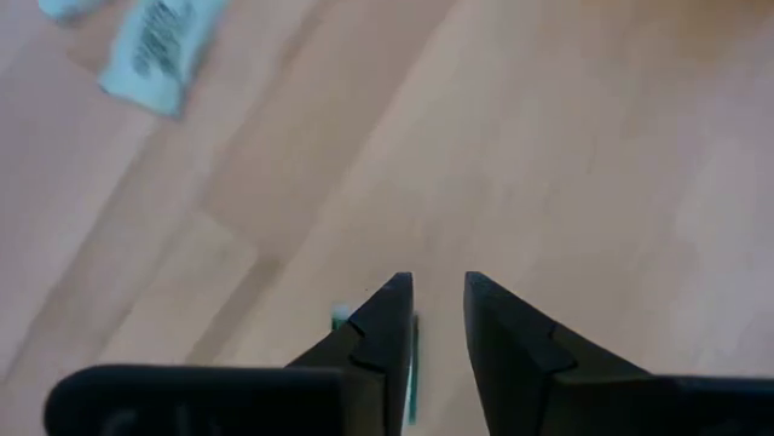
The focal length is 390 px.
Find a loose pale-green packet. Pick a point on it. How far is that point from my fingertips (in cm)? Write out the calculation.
Where the fingertips would meet: pixel (427, 290), depth ≈ 11.0 cm
Loose pale-green packet: pixel (159, 42), depth ≈ 16.4 cm
Forward = object depth − fingertip depth = 16.4 − 11.0 = 5.4 cm
Right of the fingertips ≈ -10.8 cm
Down from the fingertips ≈ -9.5 cm
Straight-line distance = √(forward² + right² + down²) = √(5.4² + (-10.8)² + (-9.5)²) = 15.4 cm
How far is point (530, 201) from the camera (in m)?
0.180
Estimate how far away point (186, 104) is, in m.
0.167
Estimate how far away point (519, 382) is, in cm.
6.7
